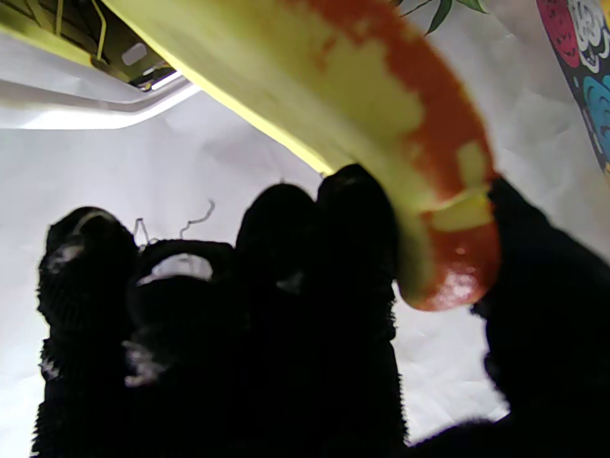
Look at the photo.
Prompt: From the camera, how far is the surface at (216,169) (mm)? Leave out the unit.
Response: 696

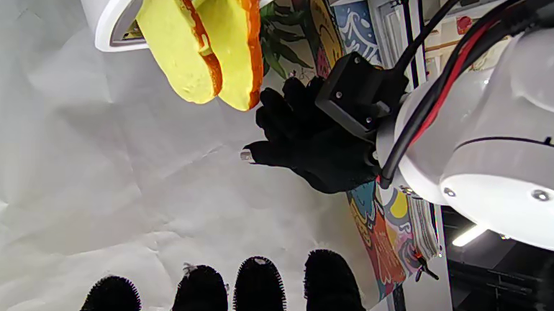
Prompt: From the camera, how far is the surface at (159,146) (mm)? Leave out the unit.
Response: 931

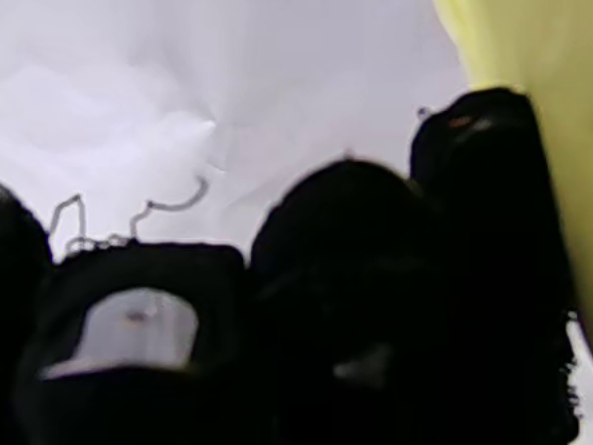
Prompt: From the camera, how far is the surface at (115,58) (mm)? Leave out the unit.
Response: 623

